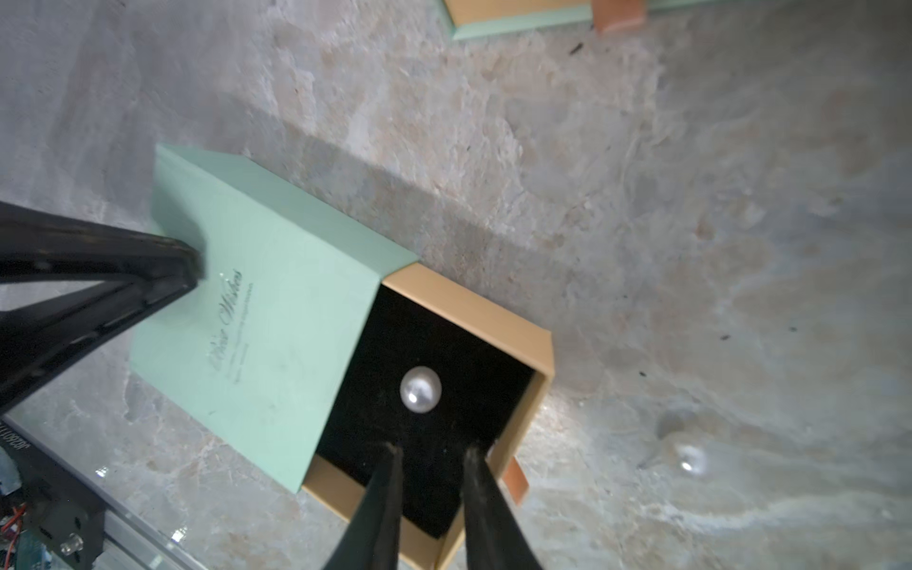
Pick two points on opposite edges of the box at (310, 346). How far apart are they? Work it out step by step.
Real size ~ 9.6 cm
Edge pixels: (247, 457), (375, 233)
Size in the image = sqrt((375 - 247)**2 + (457 - 233)**2) = 258 px
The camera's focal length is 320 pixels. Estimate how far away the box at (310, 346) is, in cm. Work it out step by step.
Depth = focal length * real size / size in the image = 320 * 9.6 / 258 = 11.9 cm
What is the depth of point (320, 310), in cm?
10.4
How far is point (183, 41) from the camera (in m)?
0.139
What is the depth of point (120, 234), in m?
0.099
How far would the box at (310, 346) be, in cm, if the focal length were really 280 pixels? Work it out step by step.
Depth = focal length * real size / size in the image = 280 * 9.6 / 258 = 10.4 cm
